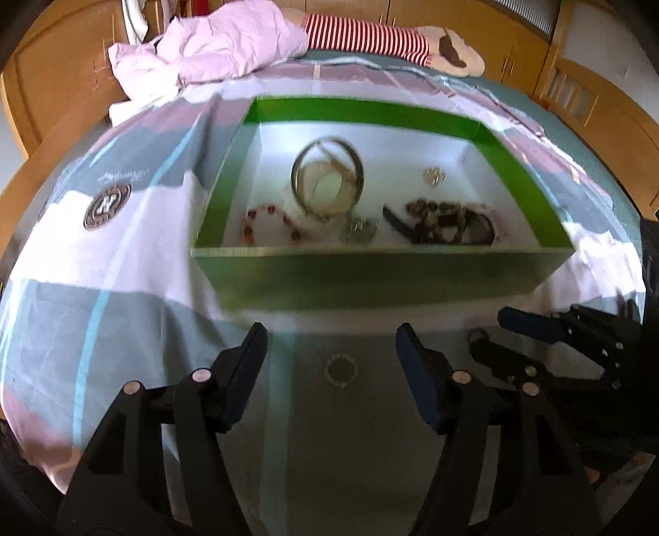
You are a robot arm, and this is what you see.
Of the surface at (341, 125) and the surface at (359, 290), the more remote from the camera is the surface at (341, 125).
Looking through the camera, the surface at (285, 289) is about 14.4 cm away.
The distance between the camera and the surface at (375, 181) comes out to 25.7 cm.
